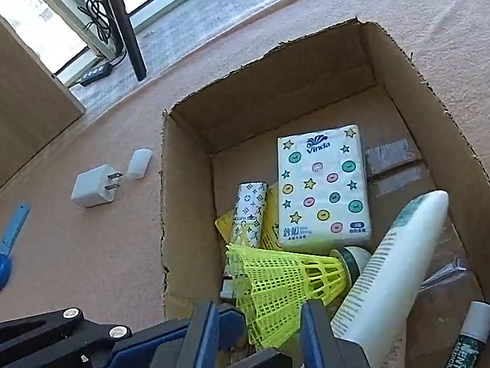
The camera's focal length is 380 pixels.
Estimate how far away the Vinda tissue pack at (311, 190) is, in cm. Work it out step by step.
Physical size ~ 5.2 cm
Edges: (280, 194), (366, 184)
Apparent size = sqrt((366 - 280)**2 + (194 - 184)**2) = 87 px
Depth = focal length * physical size / apparent size = 380 * 5.2 / 87 = 22.7 cm
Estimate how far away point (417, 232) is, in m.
0.151
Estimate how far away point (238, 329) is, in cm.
15.0
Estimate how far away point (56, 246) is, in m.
0.383
